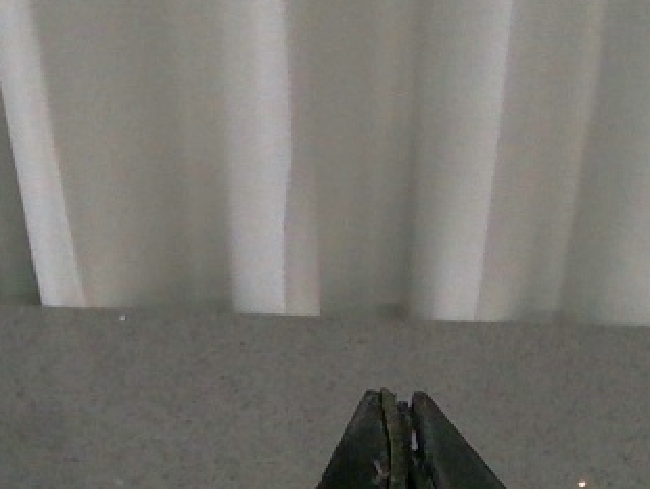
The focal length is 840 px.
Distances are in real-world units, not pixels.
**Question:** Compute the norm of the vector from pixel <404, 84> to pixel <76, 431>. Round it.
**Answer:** roughly 33 centimeters

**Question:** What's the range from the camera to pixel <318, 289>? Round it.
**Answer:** 65 centimeters or so.

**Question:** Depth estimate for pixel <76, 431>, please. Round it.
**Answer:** Somewhere near 53 centimeters.

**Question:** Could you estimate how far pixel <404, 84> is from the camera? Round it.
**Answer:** 60 centimeters.

